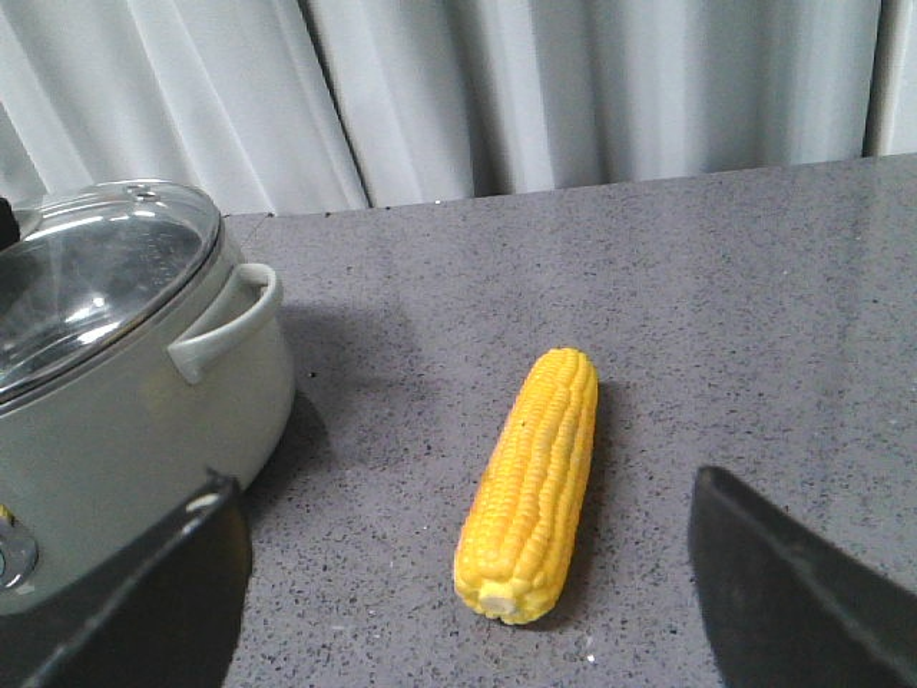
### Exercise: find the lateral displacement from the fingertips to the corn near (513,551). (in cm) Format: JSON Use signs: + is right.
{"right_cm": 2.2}

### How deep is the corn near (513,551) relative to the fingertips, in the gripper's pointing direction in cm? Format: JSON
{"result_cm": 14.1}

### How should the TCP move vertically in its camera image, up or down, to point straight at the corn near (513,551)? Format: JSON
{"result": "down"}

